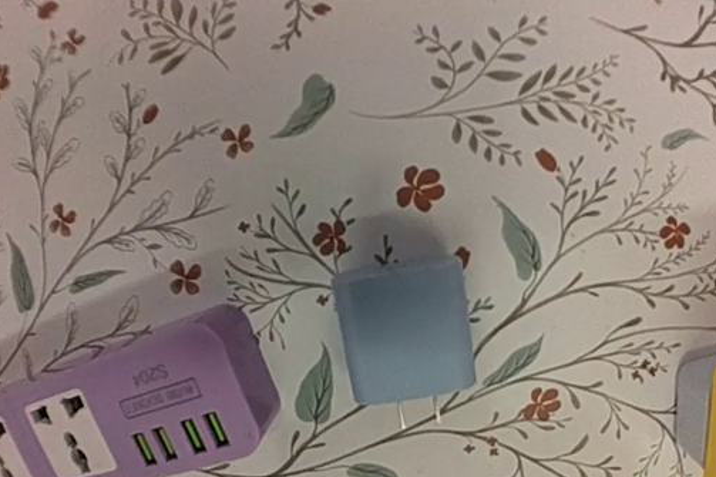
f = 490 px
Q: To drag the purple power strip toward the middle of the image, which side of it do you hold, right or left?
A. right
B. left
A: A. right
Q: Starting at the pale blue plug and applying the offset to the purple power strip twice, on which side of the purple power strip do you land, right or left?
A. right
B. left
A: B. left
